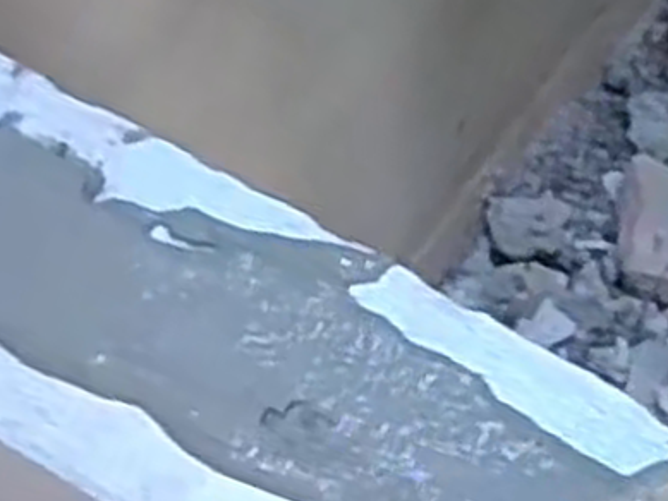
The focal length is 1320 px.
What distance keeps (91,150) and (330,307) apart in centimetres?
6.8

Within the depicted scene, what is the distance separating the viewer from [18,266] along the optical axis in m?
0.286

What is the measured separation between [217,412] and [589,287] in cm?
84.3

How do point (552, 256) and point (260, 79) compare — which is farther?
point (552, 256)

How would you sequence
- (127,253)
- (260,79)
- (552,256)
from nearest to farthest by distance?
(127,253) < (260,79) < (552,256)

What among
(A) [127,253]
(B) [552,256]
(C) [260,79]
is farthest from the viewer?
(B) [552,256]

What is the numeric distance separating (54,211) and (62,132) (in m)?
0.023

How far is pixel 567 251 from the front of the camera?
1.098 meters

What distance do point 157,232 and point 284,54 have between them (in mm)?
407

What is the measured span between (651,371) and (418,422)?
0.787m

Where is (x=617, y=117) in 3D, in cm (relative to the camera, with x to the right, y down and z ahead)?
(25.3, -11.9, 117.3)

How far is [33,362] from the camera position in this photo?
0.277 metres

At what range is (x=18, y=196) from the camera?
294mm

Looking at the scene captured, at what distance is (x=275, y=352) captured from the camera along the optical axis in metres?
0.269

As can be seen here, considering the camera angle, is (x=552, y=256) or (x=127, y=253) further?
(x=552, y=256)

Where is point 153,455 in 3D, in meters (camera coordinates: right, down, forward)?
(-0.035, 0.041, 0.264)

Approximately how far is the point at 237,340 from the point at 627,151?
0.929m

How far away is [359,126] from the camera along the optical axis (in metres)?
0.813

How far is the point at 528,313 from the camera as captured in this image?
1.053m

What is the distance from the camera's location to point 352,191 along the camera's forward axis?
33.33 inches

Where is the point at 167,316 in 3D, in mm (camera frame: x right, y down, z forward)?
(-34, 14, 277)

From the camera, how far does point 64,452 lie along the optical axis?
0.269 metres
